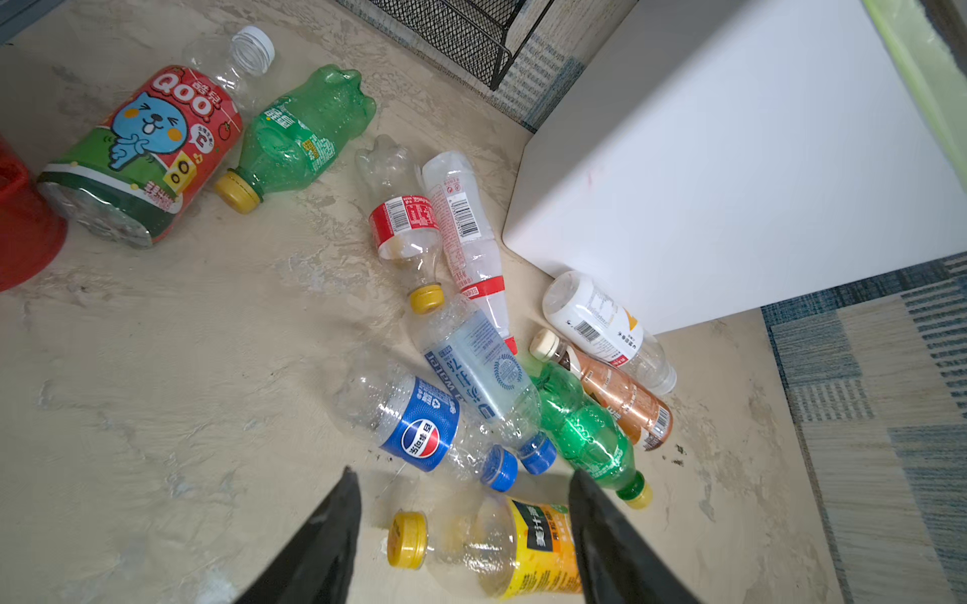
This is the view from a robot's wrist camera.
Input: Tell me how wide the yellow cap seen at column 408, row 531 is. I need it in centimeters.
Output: approx. 2.7 cm
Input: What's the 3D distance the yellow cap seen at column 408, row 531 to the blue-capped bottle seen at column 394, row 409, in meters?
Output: approx. 0.073 m
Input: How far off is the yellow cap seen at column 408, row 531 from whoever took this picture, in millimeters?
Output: approx. 221 mm
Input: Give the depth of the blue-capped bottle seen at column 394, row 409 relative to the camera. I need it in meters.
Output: approx. 0.235 m
